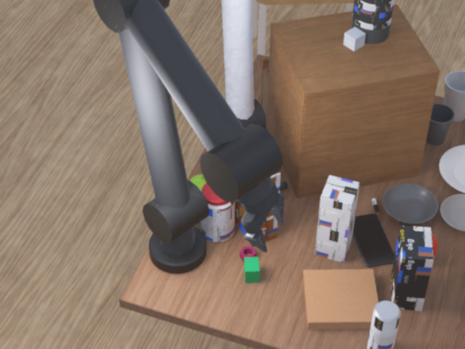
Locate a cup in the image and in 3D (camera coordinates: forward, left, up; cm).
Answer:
[439, 123], at (242.2, -50.9, 12.4)

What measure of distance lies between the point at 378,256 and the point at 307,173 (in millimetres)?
255

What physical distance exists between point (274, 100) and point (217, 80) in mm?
1448

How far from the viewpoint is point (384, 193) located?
233.0 cm

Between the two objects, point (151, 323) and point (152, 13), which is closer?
point (152, 13)

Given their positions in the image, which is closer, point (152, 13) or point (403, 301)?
point (152, 13)

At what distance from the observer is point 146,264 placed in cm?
220.5

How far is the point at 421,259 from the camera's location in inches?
78.80

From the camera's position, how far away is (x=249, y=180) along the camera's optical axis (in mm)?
1671

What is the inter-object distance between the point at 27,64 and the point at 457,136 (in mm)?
1976

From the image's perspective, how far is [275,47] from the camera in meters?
2.302

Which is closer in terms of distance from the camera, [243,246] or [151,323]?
[243,246]

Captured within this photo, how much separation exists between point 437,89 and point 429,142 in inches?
53.59

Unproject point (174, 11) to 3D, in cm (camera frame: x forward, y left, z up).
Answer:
(414.4, 24.5, 68.5)

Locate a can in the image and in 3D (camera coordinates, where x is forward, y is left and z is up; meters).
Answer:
(383,326), at (1.948, -0.299, -0.299)

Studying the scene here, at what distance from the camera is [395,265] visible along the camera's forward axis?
2.107 m

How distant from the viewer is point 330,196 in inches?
82.50

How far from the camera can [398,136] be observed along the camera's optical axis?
7.520 feet

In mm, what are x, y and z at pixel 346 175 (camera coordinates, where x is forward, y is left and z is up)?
(2341, -271, -3)
